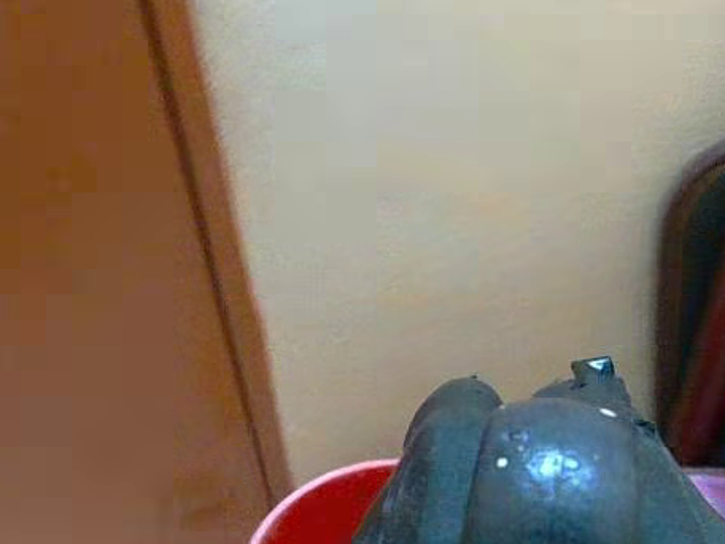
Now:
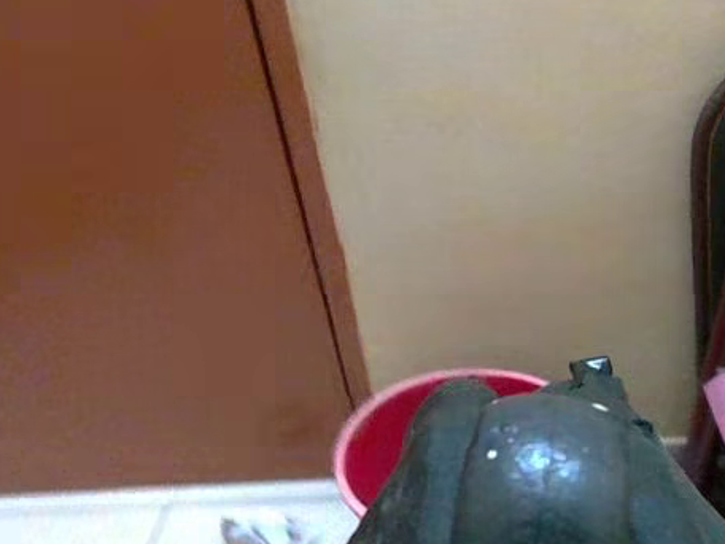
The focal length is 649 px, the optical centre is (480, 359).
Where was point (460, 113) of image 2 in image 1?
[402, 180]
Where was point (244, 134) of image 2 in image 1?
[147, 188]
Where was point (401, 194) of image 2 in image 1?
[332, 264]
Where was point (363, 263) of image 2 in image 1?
[285, 336]
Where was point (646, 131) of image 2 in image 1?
[607, 210]
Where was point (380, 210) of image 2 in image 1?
[307, 280]
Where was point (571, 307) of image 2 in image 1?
[518, 391]
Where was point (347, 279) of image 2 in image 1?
[266, 353]
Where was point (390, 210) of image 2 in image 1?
[318, 281]
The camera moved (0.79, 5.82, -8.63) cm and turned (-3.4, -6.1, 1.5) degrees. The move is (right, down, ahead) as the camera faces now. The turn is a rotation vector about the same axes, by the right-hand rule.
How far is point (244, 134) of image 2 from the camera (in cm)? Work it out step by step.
In image 1: (147, 188)
Lens distortion: small
With the camera's turn undone = (147, 188) rotated by (3.4, 6.1, -1.5) degrees = (221, 163)
Shift in y = 163 - 134 = 29 px
Pixels from centre = 163 - 359 = -196 px
Depth = (focal length * move down - pixels from centre * move ahead) / shift = (649 * 5.82 - (-196) * (-8.63)) / 29 = (3777.18 - 1691.48) / 29 = 2085.7 / 29 = 71.9 cm
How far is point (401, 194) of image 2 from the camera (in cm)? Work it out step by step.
In image 1: (332, 264)
Lens distortion: small
With the camera's turn undone = (332, 264) rotated by (3.4, 6.1, -1.5) degrees = (399, 229)
Shift in y = 229 - 194 = 35 px
Pixels from centre = 229 - 359 = -130 px
Depth = (focal length * move down - pixels from centre * move ahead) / shift = (649 * 5.82 - (-130) * (-8.63)) / 35 = (3777.18 - 1121.9) / 35 = 2655.28 / 35 = 75.9 cm
